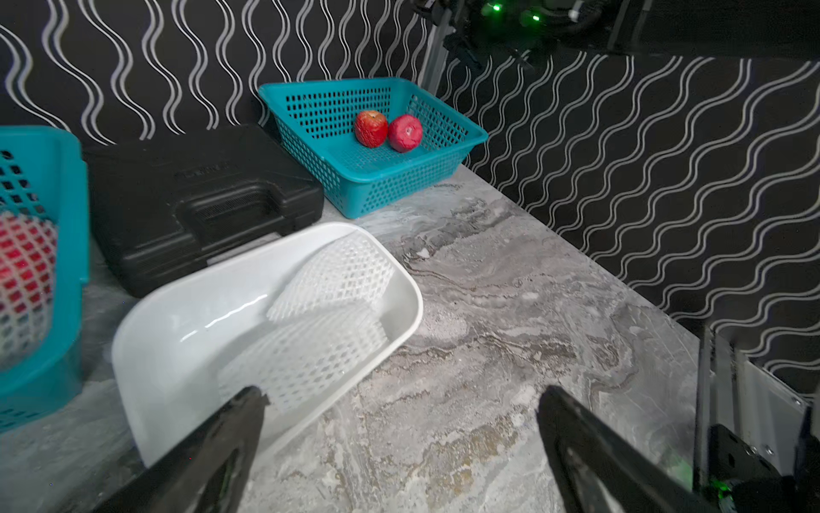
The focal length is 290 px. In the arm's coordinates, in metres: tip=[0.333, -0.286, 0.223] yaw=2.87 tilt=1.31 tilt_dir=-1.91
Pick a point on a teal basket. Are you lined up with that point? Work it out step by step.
Teal basket: pixel (365, 177)
Going straight down, the gripper lands at: (337, 508)
Offset right in the picture ≈ -0.026 m (as if seen from straight overhead; perspective puts the point's pixel right of the landing spot)
Offset up in the picture ≈ 0.290 m
Picture right, in the arm's axes = (cos(yaw), sin(yaw)) = (cos(2.87), sin(2.87)) = (-0.963, 0.268)
Picture up, in the arm's axes = (-sin(yaw), cos(yaw)) = (-0.268, -0.963)
Move = offset right × picture right + offset up × picture up = -0.026 × (-0.963, 0.268) + 0.290 × (-0.268, -0.963) = (-0.053, -0.286) m
New position = tip + move = (0.333, -0.286) + (-0.053, -0.286) = (0.280, -0.572) m
Distance to move = √((-0.053)² + (-0.286)²) = 0.291 m
Lined up (within 0.02 m)? 0.291 ≥ 0.02, so no
